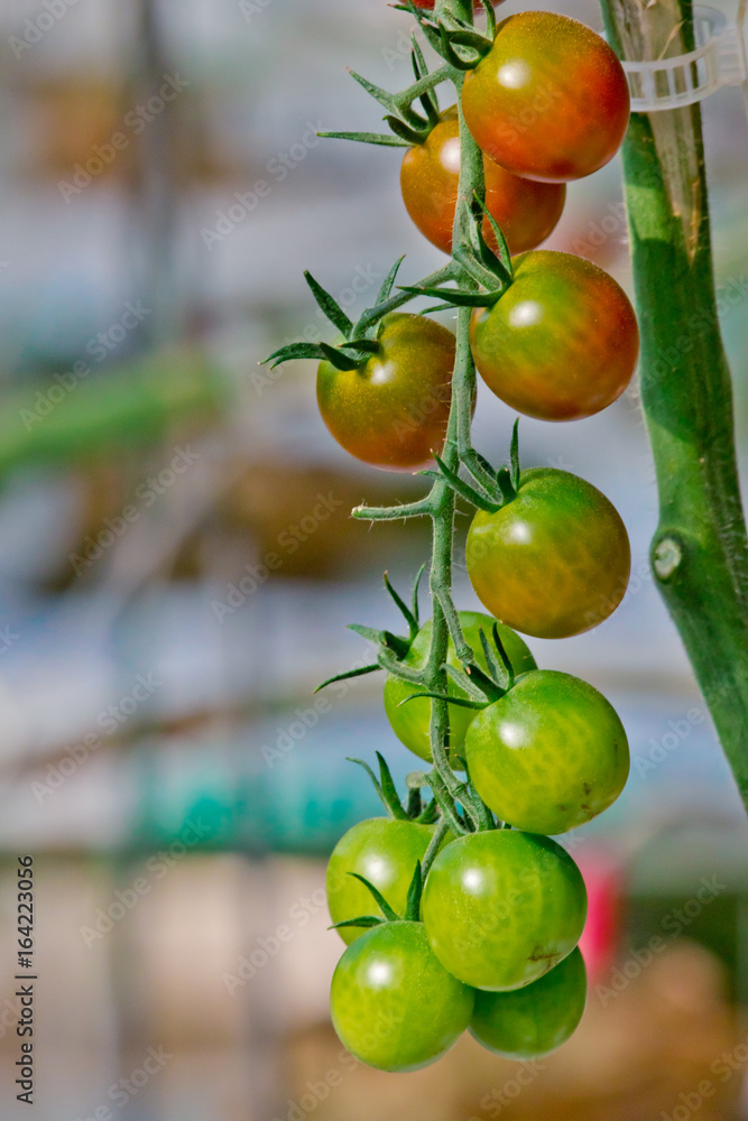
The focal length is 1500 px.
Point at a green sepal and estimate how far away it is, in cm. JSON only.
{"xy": [454, 296], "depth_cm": 25.4}
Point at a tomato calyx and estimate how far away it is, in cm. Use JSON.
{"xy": [488, 480], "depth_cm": 26.7}
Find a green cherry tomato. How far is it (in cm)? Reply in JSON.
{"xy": [551, 555], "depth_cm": 26.0}
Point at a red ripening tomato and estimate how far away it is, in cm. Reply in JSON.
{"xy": [547, 99], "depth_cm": 26.0}
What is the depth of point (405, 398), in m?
0.284
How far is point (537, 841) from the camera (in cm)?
26.7
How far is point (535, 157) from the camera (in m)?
0.269
